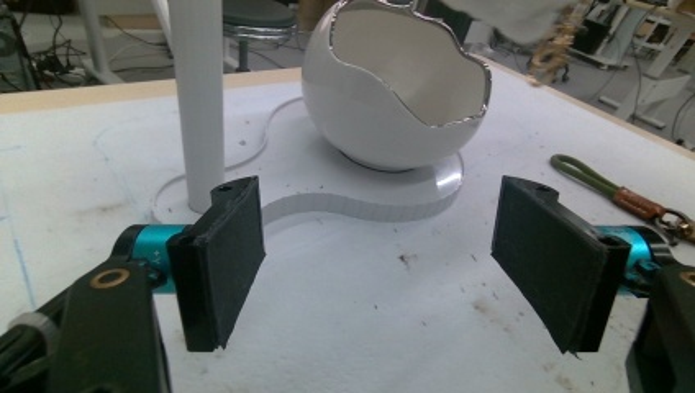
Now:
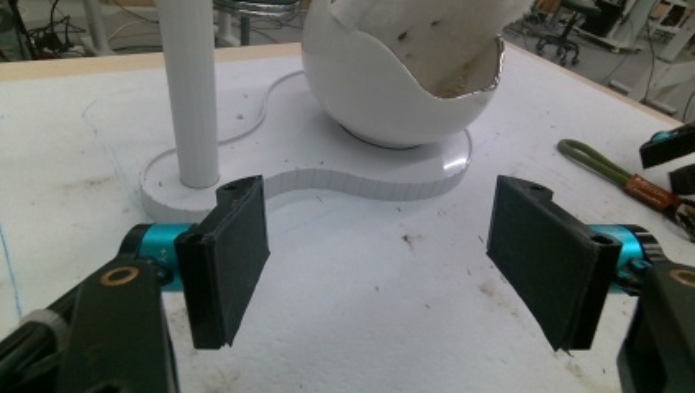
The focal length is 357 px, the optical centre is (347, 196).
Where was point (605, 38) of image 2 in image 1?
[594, 55]
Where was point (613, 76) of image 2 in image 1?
[603, 92]
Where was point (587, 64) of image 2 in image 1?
[577, 81]
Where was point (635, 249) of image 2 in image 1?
on the gripper
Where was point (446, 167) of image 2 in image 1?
[440, 189]
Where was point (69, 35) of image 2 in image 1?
[70, 58]
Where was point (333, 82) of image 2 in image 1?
[332, 112]
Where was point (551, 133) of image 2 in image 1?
[541, 152]
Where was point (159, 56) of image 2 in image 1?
[167, 82]
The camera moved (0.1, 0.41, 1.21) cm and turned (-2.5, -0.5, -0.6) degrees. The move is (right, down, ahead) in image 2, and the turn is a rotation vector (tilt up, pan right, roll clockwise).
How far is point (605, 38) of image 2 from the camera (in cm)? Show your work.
In image 1: (594, 55)
Lens distortion: small
Corrected for the turn = (594, 55) rotated by (2.5, 0.5, 0.6) degrees = (605, 38)
Disparity in x = 605 - 605 = 0 px, too small to triangulate
Depth ≈ 352.2 cm
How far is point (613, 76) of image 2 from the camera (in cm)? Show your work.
In image 1: (603, 92)
Lens distortion: small
Corrected for the turn = (603, 92) rotated by (2.5, 0.5, 0.6) degrees = (612, 77)
Disparity in x = 612 - 613 = -1 px, too small to triangulate
Depth ≈ 307.3 cm
